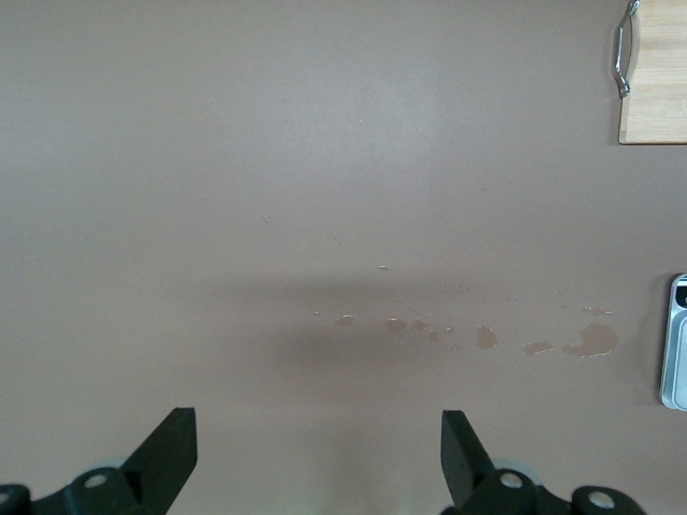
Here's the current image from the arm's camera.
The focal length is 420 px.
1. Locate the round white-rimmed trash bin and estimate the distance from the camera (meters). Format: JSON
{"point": null, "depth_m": null}
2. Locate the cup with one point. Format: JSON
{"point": null}
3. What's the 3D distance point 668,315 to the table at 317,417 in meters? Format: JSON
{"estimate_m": 0.534}
